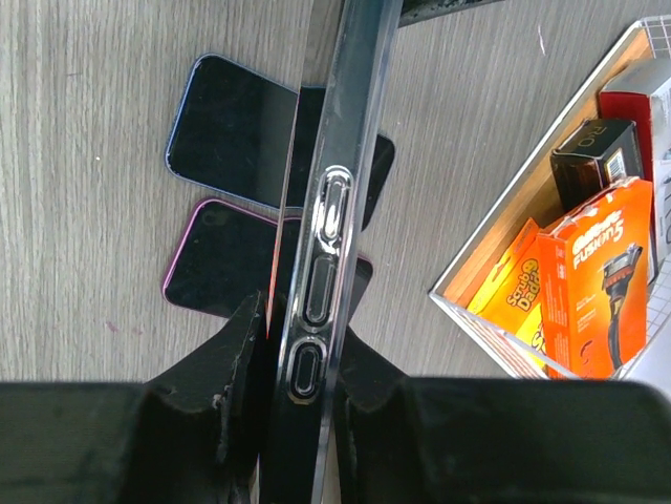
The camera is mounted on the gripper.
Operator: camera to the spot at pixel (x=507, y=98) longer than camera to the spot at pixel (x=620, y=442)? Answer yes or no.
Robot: yes
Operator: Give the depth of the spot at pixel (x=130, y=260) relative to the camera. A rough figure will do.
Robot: 0.26 m
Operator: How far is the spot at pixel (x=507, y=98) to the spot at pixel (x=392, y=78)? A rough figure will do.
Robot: 0.12 m
